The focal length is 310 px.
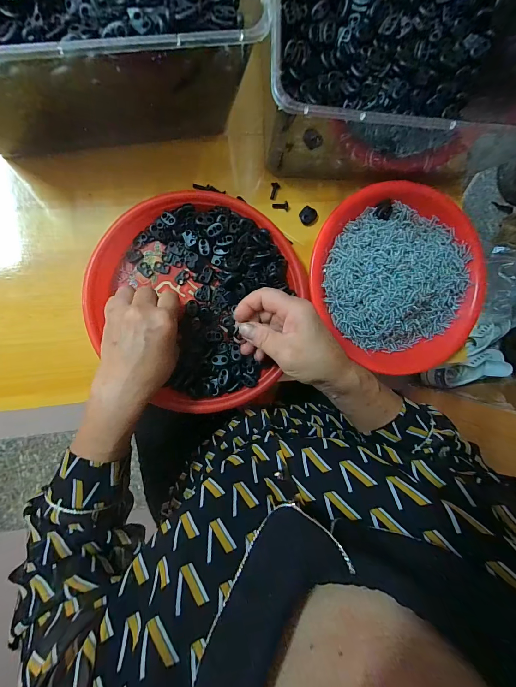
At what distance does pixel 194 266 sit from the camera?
353mm

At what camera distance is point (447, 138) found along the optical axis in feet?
1.195

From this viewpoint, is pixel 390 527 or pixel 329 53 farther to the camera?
pixel 329 53

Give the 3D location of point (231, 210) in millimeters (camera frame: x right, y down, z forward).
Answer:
(-29, -148, 341)

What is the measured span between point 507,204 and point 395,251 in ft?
2.774

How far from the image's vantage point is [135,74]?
310mm

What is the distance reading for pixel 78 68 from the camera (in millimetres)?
285

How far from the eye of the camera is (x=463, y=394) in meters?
0.863

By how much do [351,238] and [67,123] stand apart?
320mm

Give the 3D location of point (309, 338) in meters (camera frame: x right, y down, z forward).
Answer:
(0.045, -0.005, 0.268)

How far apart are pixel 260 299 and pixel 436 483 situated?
223 millimetres

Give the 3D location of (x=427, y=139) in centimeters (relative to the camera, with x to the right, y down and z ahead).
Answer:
(19.9, -23.9, 36.1)

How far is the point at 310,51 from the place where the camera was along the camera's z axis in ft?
1.124

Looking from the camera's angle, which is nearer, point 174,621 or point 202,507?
point 174,621

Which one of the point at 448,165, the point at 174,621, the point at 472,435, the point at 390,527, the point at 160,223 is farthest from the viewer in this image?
the point at 472,435

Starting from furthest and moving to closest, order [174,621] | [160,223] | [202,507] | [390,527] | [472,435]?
[472,435]
[160,223]
[202,507]
[390,527]
[174,621]

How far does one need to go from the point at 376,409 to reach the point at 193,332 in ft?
0.716

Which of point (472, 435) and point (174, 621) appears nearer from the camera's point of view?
point (174, 621)

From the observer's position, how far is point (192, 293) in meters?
0.361

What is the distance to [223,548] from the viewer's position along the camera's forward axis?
0.736 ft

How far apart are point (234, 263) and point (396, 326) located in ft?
0.687

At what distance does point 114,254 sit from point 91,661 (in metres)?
0.332

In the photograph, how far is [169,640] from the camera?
0.615ft
